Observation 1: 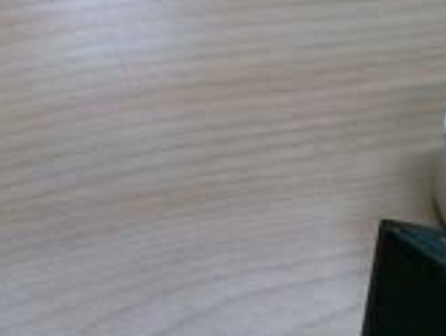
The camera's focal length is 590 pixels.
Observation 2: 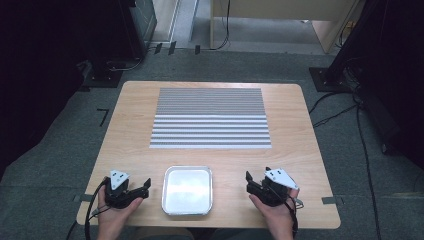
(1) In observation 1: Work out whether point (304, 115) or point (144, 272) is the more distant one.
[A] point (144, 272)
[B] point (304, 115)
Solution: B
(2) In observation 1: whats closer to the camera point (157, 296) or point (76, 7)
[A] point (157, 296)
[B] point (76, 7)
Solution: A
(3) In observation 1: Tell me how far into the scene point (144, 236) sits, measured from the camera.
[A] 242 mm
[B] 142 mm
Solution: B
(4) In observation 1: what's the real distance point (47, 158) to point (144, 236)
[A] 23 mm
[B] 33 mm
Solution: B
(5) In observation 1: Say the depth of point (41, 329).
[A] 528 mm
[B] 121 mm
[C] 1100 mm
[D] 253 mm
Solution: B
